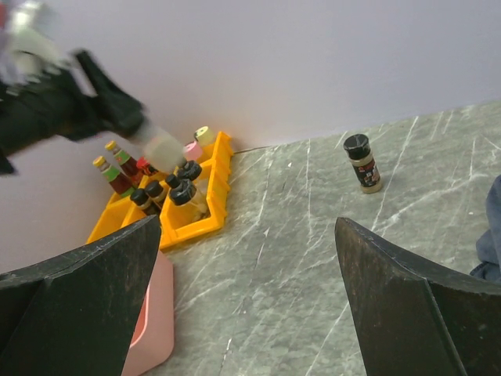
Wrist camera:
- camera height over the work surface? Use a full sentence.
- The camera is 41.2 cm above the work surface.
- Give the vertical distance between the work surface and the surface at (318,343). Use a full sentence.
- Relative to the work surface, the height of the surface at (318,343) is 0.0 cm.
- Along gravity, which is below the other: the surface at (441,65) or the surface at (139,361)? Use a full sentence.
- Of the surface at (441,65) and the surface at (139,361), the surface at (139,361) is lower.
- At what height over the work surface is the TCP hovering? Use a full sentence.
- The tool tip's height over the work surface is 31.7 cm.
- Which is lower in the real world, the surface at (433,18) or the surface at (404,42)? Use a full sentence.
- The one that's lower is the surface at (404,42).
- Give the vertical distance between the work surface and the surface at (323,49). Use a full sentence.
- Measured up from the work surface, the surface at (323,49) is at 19.2 cm.
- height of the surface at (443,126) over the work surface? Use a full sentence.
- The surface at (443,126) is 0.0 cm above the work surface.
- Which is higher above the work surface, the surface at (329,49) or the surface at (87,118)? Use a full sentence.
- The one that's higher is the surface at (87,118).
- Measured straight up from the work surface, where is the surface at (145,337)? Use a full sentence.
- Measured up from the work surface, the surface at (145,337) is at 7.5 cm.
